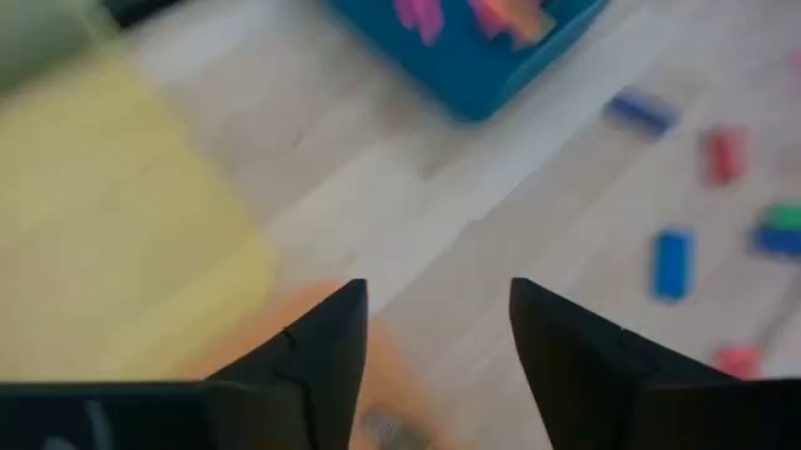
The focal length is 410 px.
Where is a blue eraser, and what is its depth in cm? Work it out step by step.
Position in the image: (673, 239)
Endpoints: (673, 230), (673, 301)
Size in the image = 301 - 230 = 71 px
Actual size ≈ 5.1 cm
Depth = focal length * actual size / size in the image = 410 * 5.1 / 71 = 29.5 cm
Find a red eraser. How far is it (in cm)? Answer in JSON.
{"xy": [727, 139], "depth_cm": 33.0}
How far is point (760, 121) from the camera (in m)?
0.340
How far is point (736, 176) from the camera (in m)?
0.318
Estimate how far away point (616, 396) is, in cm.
6.2
